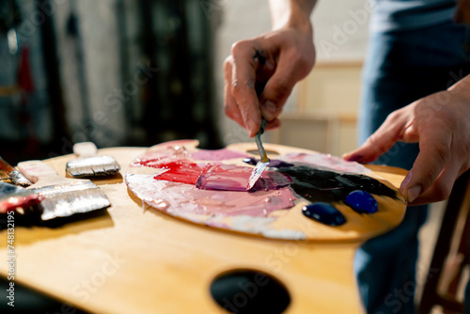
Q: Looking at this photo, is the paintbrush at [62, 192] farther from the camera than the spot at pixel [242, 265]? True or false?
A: True
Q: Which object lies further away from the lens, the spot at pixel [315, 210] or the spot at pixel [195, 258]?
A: spot at pixel [315, 210]
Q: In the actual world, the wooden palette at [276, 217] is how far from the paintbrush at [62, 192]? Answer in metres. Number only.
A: 0.213
